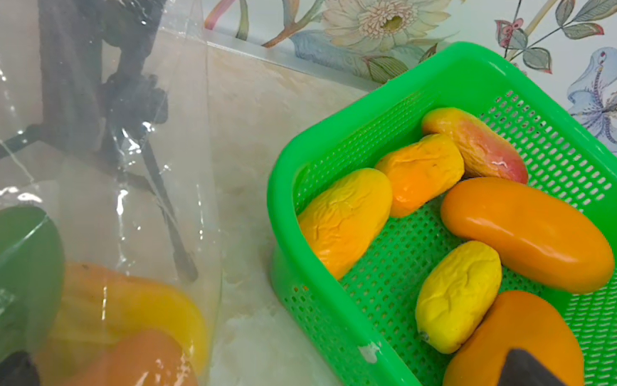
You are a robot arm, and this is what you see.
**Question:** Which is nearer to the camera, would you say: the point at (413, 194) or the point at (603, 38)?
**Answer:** point at (413, 194)

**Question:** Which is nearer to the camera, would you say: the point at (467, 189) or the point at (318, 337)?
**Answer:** point at (318, 337)

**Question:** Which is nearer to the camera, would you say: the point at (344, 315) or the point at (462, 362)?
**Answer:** point at (344, 315)

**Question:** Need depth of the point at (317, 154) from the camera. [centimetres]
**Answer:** 32.1

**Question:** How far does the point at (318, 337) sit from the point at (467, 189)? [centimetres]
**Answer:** 20.5

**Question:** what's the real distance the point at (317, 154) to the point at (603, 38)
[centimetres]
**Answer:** 45.3

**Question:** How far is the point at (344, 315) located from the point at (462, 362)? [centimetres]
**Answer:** 12.5

